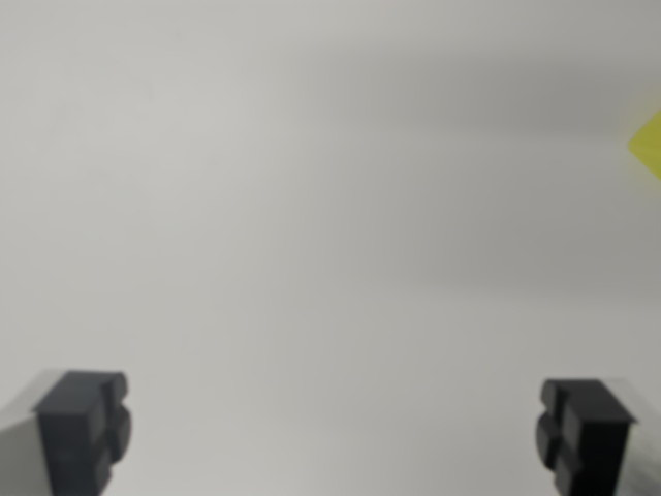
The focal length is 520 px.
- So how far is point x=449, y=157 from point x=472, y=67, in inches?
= 2.6
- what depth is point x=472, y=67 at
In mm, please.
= 390
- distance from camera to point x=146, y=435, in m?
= 0.496
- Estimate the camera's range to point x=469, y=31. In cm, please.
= 38.2
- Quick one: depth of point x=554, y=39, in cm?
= 38.4
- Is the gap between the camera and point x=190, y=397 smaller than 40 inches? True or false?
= true
